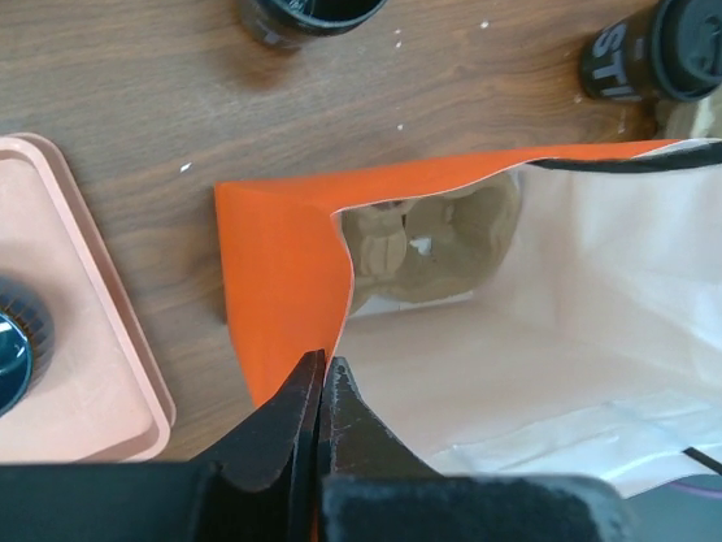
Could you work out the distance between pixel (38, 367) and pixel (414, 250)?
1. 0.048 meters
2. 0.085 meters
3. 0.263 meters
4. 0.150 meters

3.

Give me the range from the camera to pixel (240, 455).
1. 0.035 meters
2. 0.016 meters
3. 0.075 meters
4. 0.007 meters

3.

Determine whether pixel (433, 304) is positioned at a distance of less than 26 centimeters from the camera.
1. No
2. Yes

1.

